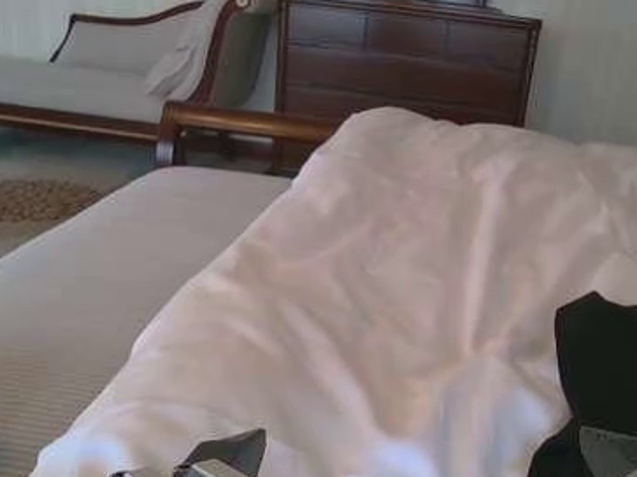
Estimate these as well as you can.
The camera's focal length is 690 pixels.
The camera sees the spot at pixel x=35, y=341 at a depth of 89 cm.
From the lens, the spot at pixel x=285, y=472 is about 40 cm away.
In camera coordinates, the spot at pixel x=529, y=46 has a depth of 300 cm.
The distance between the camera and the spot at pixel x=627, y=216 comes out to 99 cm.
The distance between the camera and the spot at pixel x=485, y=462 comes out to 43 cm.
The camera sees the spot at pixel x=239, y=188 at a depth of 162 cm.
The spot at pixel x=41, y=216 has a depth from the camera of 268 cm.
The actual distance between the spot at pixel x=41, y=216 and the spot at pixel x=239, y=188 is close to 136 cm.
